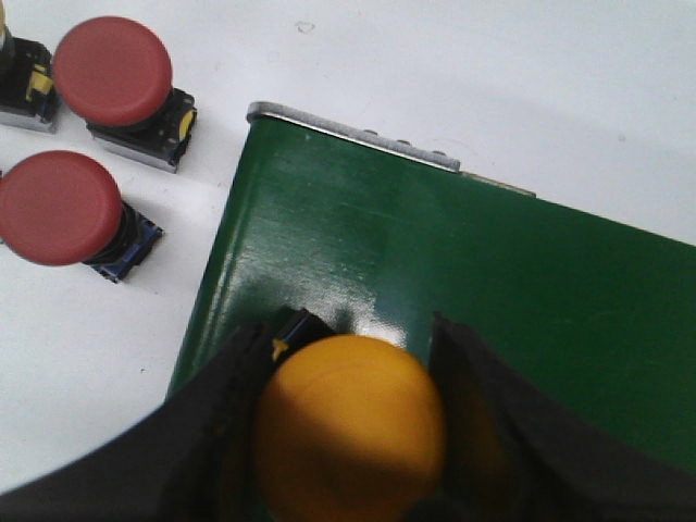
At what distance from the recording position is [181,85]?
10.19 inches

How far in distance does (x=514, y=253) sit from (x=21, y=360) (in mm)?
211

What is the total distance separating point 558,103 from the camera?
0.292 metres

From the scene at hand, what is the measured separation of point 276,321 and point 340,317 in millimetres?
22

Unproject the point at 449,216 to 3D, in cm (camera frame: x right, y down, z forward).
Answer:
(3.7, -0.7, 19.8)

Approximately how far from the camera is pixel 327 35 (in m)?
0.276

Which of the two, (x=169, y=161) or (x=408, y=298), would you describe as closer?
(x=408, y=298)

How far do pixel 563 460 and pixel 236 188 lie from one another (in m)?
0.147

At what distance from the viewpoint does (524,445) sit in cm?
7.7

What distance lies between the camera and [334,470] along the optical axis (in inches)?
4.01

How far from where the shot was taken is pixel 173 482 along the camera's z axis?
0.065m

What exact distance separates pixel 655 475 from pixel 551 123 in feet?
0.827

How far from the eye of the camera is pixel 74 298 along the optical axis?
238 mm

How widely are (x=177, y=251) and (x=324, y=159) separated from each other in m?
0.096

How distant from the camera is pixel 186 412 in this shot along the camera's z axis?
0.269 feet

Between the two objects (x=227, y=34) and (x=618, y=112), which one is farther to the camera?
(x=618, y=112)

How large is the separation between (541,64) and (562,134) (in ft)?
0.132

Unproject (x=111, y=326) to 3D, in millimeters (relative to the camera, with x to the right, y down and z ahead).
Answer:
(-106, 40, 239)

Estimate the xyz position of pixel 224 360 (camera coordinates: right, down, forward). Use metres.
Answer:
(-0.024, 0.023, 0.101)

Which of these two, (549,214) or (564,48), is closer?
(549,214)

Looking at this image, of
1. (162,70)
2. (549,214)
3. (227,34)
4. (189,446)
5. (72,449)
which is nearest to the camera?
(189,446)

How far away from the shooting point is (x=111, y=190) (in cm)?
17.6

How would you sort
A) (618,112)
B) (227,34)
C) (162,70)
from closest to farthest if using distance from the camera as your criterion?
(162,70), (227,34), (618,112)
